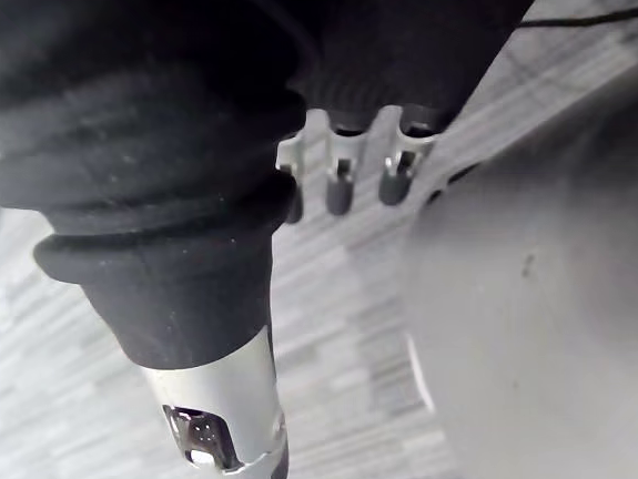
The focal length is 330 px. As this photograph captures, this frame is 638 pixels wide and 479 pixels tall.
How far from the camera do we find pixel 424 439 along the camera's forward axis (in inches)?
17.96

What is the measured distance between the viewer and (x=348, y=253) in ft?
1.697

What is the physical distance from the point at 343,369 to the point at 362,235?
209 mm

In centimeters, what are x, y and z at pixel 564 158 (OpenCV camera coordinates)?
(8.3, -2.7, 11.5)

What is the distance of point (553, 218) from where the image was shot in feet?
0.359

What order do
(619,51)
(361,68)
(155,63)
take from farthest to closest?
(619,51) > (361,68) > (155,63)

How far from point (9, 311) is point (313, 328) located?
2.567 ft

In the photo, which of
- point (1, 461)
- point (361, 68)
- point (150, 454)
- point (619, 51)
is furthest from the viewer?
point (1, 461)

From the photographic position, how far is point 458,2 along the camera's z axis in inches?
2.74

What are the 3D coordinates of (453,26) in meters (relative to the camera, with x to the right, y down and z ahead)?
(0.029, -0.046, 0.074)

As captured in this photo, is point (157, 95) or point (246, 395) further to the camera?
point (246, 395)

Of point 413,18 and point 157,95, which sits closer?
point 157,95

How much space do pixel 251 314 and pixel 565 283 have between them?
0.094 metres

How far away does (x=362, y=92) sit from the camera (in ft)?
0.317

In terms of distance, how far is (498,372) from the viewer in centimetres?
12.1

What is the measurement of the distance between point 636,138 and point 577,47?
1.532 feet

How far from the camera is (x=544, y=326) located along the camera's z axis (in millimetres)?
105

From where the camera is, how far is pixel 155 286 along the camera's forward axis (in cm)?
5.6

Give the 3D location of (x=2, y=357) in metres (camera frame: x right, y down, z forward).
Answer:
(-0.771, 0.288, 0.784)

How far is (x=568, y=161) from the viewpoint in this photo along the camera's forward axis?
0.112 meters

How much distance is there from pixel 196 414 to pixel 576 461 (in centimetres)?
10.7

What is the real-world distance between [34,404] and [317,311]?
0.734 metres
